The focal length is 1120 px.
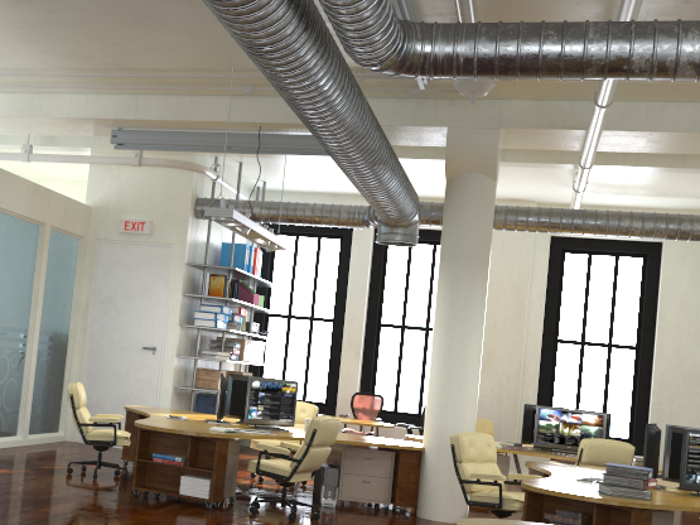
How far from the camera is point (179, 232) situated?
16.1m

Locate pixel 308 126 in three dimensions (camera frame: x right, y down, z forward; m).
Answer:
(-0.34, -1.08, 9.14)

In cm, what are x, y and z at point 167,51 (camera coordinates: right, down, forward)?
(-178, -211, 1108)

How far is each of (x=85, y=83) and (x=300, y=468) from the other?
5090mm

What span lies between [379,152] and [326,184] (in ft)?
26.8

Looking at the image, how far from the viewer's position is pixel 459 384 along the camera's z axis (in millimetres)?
12455

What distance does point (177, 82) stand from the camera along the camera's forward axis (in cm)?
1235

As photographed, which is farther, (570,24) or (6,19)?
(6,19)

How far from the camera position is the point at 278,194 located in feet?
64.9

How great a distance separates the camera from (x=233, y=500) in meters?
11.5

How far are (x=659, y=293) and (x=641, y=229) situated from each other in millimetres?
4277

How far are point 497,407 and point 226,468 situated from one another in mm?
8189

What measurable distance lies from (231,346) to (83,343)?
7.34 feet

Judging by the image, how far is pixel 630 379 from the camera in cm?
2657

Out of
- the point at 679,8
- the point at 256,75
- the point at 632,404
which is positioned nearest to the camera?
the point at 679,8

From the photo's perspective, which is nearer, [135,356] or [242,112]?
[242,112]

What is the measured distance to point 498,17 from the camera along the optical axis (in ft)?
31.7

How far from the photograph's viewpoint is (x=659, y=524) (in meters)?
9.48

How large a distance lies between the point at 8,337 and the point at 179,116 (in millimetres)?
3741

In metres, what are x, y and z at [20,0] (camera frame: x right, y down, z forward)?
(-2.86, -2.34, 9.61)

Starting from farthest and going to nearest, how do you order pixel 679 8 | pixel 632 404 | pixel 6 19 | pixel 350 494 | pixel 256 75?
pixel 632 404
pixel 350 494
pixel 256 75
pixel 6 19
pixel 679 8

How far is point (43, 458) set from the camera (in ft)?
43.4

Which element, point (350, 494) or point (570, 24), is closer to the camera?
point (570, 24)
